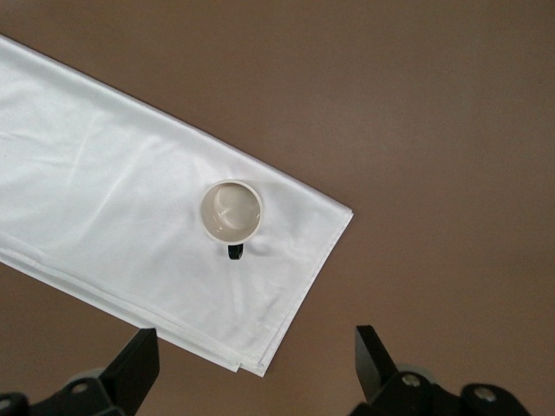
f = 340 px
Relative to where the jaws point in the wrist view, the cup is 1.9 centimeters up.
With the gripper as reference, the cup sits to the left.
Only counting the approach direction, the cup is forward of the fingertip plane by 41.0 centimeters.
